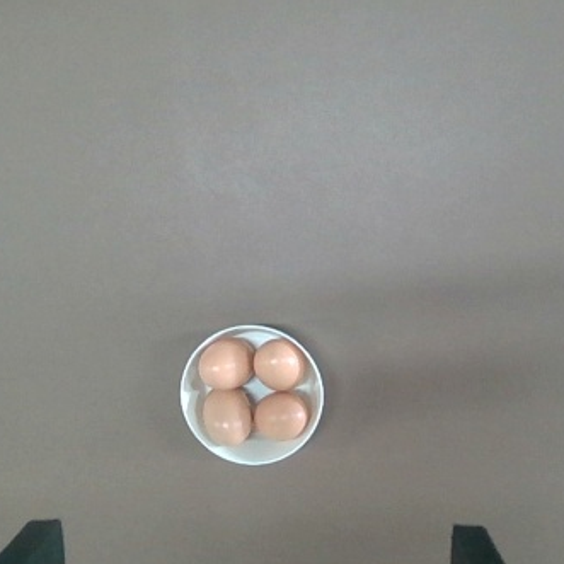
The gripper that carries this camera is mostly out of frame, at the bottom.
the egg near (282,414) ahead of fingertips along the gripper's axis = 37.8 centimetres.
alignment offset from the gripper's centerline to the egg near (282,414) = 0.7 centimetres left; 8.1 centimetres down.
